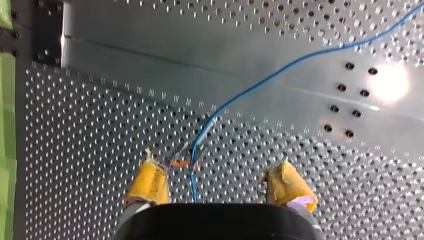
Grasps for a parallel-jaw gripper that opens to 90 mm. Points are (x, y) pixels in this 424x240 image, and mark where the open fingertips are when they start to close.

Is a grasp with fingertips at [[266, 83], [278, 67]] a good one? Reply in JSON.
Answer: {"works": false, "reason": "too_narrow"}

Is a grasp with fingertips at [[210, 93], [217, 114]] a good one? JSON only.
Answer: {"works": false, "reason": "slips"}

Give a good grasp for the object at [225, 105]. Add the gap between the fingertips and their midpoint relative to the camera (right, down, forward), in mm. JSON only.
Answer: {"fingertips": [[255, 75], [265, 91]], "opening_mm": 26, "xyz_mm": [67, -64, 428]}

